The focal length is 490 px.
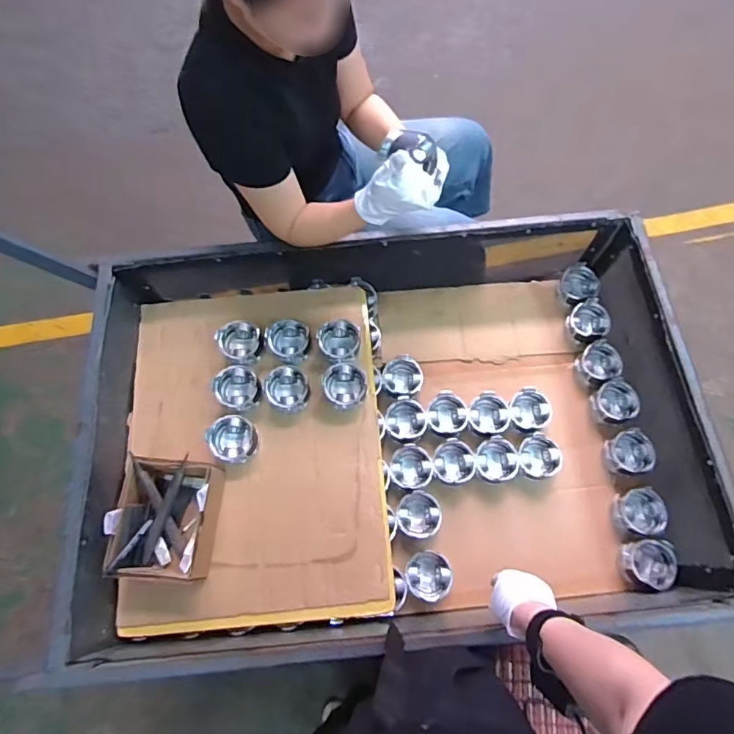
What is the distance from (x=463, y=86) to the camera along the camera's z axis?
6.934 ft

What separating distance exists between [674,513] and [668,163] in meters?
1.71

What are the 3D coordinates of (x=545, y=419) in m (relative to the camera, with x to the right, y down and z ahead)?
(0.380, 0.112, 1.034)

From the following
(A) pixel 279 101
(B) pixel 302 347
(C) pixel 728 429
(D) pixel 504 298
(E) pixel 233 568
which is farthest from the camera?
(C) pixel 728 429

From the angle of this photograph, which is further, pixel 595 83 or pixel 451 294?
pixel 595 83

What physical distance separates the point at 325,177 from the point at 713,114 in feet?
6.49

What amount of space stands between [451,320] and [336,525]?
0.54 m

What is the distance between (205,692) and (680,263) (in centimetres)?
208.4

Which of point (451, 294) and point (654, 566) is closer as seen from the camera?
point (654, 566)

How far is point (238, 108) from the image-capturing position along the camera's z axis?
808 mm

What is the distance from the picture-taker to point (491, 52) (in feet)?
7.11

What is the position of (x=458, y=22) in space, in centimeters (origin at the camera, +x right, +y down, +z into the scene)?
(42.0, -158.3, 223.2)

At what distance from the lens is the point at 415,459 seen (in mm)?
1010

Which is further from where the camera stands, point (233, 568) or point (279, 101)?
point (233, 568)

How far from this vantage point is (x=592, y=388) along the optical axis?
1.09 metres

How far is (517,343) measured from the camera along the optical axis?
1142 mm

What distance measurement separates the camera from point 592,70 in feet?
7.00

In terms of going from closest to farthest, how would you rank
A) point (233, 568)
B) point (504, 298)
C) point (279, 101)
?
point (279, 101) → point (233, 568) → point (504, 298)

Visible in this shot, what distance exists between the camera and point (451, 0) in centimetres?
229.9

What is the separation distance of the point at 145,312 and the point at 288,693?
99.0 cm

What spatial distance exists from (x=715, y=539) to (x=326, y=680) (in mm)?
930

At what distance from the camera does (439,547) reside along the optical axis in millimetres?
980

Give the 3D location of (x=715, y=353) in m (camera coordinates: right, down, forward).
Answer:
(1.216, -0.047, 1.697)
